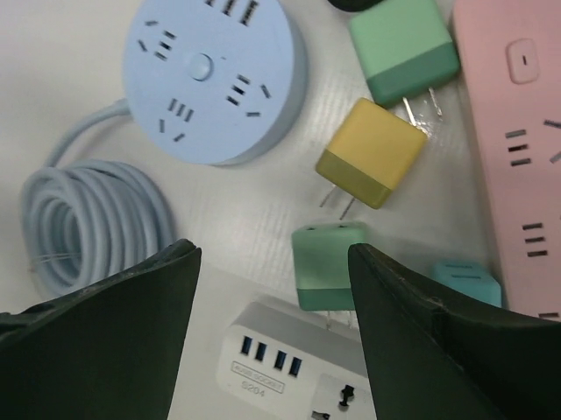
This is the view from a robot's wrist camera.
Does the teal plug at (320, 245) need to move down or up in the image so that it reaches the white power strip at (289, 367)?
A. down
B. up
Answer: A.
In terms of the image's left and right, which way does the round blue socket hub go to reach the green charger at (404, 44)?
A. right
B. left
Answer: A.
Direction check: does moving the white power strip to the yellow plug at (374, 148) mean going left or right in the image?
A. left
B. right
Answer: B.
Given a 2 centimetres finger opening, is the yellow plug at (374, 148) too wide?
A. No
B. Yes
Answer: B.
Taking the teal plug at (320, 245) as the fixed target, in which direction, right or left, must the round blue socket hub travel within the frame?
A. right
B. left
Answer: A.
